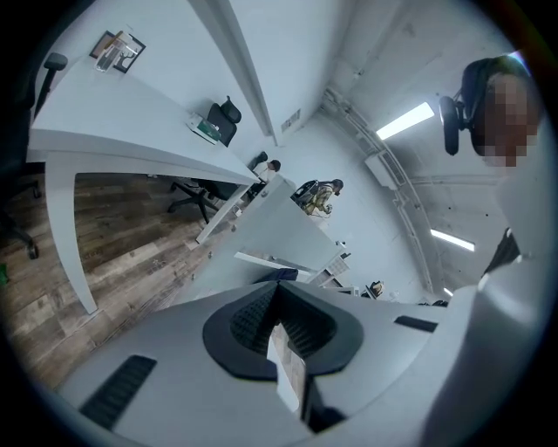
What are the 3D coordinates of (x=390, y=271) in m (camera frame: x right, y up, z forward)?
(3.530, -1.603, 3.230)

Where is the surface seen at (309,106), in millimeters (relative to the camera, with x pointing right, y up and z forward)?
(663, 2345, 2160)

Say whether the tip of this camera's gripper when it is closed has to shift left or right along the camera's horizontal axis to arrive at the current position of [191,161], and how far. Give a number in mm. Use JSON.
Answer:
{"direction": "left", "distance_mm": 198}

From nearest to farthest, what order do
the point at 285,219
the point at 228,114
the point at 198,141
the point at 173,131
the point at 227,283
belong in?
the point at 285,219 → the point at 227,283 → the point at 173,131 → the point at 198,141 → the point at 228,114

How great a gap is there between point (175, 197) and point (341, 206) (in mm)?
3226

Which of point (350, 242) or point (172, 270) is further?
point (350, 242)

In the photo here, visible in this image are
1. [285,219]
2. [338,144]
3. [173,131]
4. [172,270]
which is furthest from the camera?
[338,144]

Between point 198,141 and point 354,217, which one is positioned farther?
point 354,217

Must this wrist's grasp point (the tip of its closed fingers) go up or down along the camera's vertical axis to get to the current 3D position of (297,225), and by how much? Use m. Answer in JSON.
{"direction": "up", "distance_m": 0.046}

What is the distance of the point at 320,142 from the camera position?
2.788 m

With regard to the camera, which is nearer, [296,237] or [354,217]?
[296,237]

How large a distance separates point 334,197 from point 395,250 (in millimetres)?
2569

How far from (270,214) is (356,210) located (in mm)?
3485

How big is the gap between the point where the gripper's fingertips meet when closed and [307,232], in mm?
137

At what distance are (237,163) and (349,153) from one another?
3.152 meters

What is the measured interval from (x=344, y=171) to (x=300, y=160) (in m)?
1.114

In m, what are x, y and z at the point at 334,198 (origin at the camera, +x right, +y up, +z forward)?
(1.376, 0.543, 3.020)

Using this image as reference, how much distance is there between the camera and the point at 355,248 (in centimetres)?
320.3

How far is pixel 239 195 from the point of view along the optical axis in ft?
2.873

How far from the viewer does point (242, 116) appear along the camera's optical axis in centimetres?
138.9

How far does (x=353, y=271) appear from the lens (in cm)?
332.5

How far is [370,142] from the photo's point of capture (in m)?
2.203

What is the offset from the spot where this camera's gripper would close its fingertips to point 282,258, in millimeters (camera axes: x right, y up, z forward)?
(2, -19, 136)

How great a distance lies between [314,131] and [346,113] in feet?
3.194

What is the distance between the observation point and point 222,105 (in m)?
0.872

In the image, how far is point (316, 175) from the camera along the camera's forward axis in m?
2.953

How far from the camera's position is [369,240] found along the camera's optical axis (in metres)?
3.126
